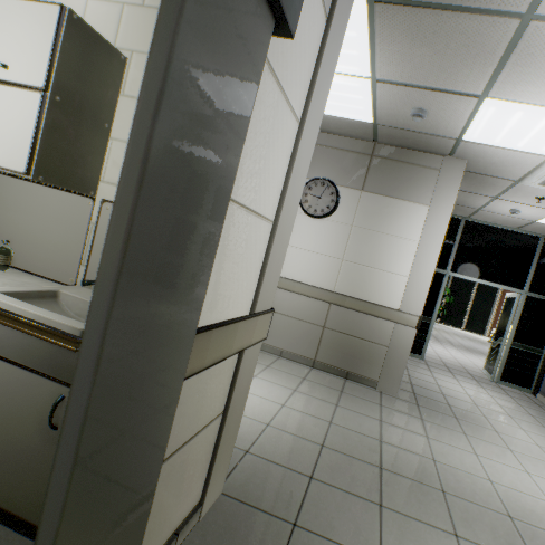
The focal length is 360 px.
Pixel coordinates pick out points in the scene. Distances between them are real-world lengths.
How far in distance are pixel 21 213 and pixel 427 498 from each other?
3366 mm

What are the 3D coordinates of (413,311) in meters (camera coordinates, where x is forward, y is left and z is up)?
(4.68, -1.93, -0.53)

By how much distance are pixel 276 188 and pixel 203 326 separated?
2.51ft

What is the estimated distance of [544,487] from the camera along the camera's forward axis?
3.09 meters

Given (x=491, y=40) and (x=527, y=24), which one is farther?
(x=491, y=40)

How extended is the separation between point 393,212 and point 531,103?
2051 mm

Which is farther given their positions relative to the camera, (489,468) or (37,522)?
(489,468)

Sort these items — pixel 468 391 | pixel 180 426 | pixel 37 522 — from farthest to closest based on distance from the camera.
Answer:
pixel 468 391, pixel 37 522, pixel 180 426

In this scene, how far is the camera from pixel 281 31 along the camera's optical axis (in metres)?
1.11

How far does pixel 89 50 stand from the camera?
75.5 inches

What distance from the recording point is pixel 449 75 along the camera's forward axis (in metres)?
2.94

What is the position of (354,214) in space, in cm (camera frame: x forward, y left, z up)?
(497, -117, 80)

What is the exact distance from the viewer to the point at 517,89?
284 cm

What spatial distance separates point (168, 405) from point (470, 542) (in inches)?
91.6

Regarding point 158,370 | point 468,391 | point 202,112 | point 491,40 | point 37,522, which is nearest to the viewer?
point 202,112

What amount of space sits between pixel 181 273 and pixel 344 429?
297 centimetres

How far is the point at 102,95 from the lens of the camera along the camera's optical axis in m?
2.05

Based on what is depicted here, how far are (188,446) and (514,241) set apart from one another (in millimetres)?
8023

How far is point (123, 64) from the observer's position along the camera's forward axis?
6.97ft

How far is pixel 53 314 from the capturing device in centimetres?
154

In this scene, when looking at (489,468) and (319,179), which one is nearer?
(489,468)

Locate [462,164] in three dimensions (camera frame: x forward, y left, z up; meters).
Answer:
(4.54, -2.52, 1.41)

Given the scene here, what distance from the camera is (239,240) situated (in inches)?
57.8
